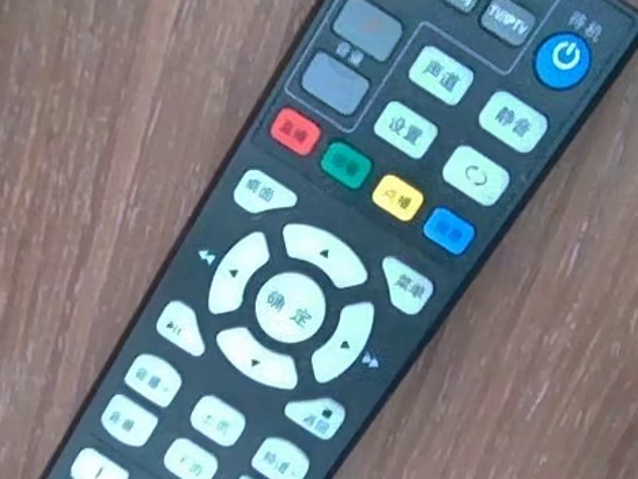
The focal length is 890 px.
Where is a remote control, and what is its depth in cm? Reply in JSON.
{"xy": [465, 45], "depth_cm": 14.6}
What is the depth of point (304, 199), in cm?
15.8
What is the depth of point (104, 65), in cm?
17.5
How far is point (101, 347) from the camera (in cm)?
19.4
